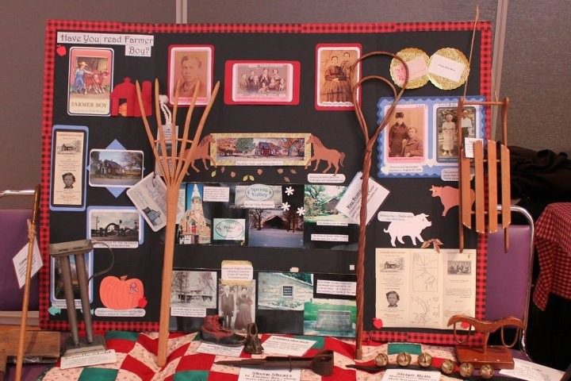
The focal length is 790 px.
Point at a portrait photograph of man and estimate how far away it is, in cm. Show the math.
Location: (190, 73)
Endpoints: (189, 104), (191, 45)
Size in pixels = sqrt((191 - 189)**2 + (104 - 45)**2) = 59 px
Physical size ~ 16.4 cm
Distance = focal length * physical size / size in pixels = 790 * 16.4 / 59 = 219.6 cm
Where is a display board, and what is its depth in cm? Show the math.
Location: (262, 173)
Endpoints: (44, 160), (456, 182)
Size in pixels = sqrt((456 - 44)**2 + (182 - 160)**2) = 413 px
Physical size ~ 115.2 cm
Distance = focal length * physical size / size in pixels = 790 * 115.2 / 413 = 220.4 cm
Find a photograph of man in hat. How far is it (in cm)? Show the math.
Location: (398, 136)
Endpoints: (395, 156), (401, 112)
Size in pixels = sqrt((401 - 395)**2 + (156 - 112)**2) = 44 px
Physical size ~ 12.3 cm
Distance = focal length * physical size / size in pixels = 790 * 12.3 / 44 = 220.8 cm
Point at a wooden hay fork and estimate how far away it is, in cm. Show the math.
Location: (172, 184)
Endpoints: (162, 365), (177, 84)
Size in pixels = sqrt((177 - 162)**2 + (365 - 84)**2) = 281 px
Physical size ~ 75.0 cm
Distance = focal length * physical size / size in pixels = 790 * 75.0 / 281 = 210.9 cm
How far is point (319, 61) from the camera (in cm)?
218.8
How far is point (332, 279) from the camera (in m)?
2.196
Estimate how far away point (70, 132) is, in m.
2.224
